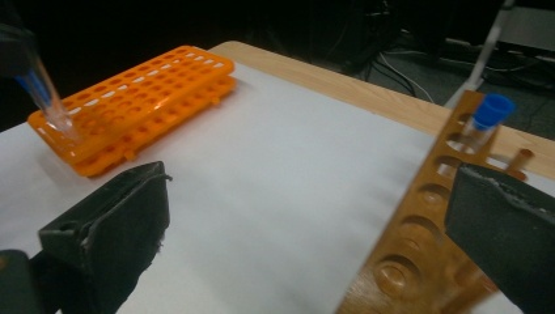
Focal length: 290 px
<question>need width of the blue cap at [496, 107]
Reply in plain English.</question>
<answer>Just about 1.6 centimetres.</answer>
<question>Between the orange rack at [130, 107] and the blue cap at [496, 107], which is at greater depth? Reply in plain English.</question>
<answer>That would be the orange rack.</answer>
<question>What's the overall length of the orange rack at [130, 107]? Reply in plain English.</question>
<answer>About 23.4 centimetres.</answer>
